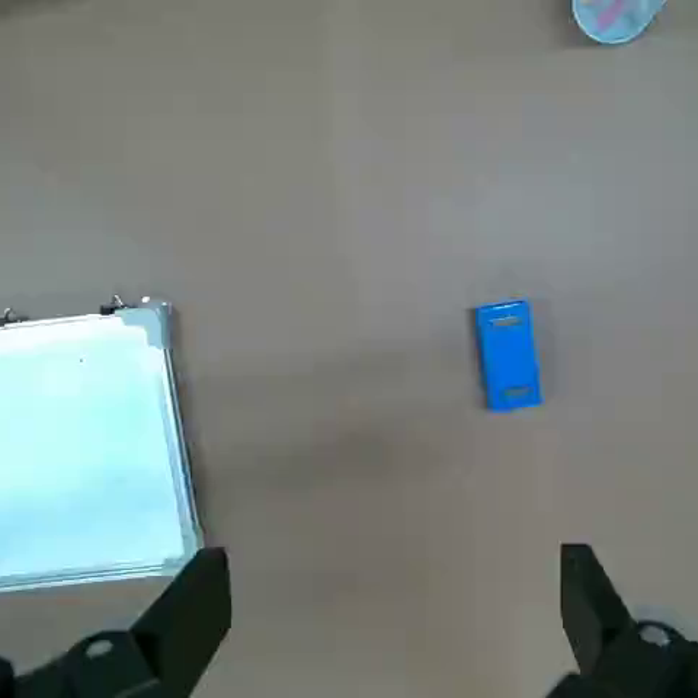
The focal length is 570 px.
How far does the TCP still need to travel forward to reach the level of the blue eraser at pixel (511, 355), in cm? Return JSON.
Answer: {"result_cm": 41.5}
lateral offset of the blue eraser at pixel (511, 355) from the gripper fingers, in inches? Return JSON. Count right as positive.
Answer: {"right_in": 3.4}
